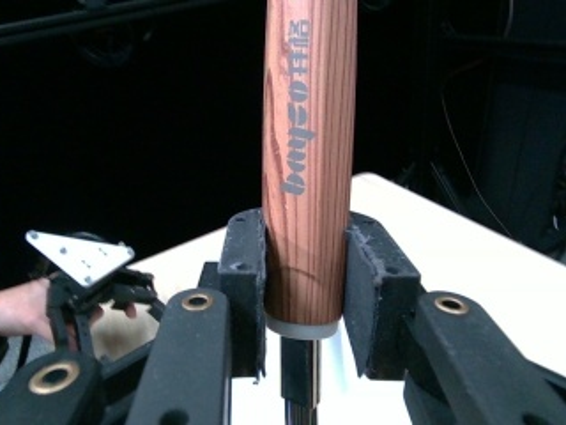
what is distance of the spot at pixel column 243, row 293 to the camera
Reply in plain English.
Answer:
The distance from the camera to the spot at pixel column 243, row 293 is 7.4 cm.
Let me know the depth of the handle at column 308, row 133. Reply in plain English.
Answer:
The distance from the camera to the handle at column 308, row 133 is 8.8 cm.
The spot at pixel column 75, row 280 and the spot at pixel column 340, row 232: which one is nearer to the camera? Reply in plain English.
Answer:
Of the spot at pixel column 75, row 280 and the spot at pixel column 340, row 232, nearest the camera position is the spot at pixel column 340, row 232.
I'd like the distance from the camera to the spot at pixel column 290, row 229. Reply in plain English.
Answer:
In camera coordinates, the spot at pixel column 290, row 229 has a depth of 9.1 cm.
How far is the spot at pixel column 243, row 293 located from the handle at column 308, row 133? Reply in plain English.
Answer:
The 3D distance between the spot at pixel column 243, row 293 and the handle at column 308, row 133 comes to 3.9 cm.
Estimate depth: the spot at pixel column 248, row 229. Reply in plain English.
Answer:
The spot at pixel column 248, row 229 sits 9.3 cm from the camera.
Where along the depth axis is the spot at pixel column 397, row 317, counting from the camera? Reply in plain English.
Answer:
From the lens, the spot at pixel column 397, row 317 is about 7.5 cm away.
the depth at the spot at pixel column 313, row 115? Reply in plain English.
Answer:
In this image, the depth of the spot at pixel column 313, row 115 is roughly 8.8 cm.
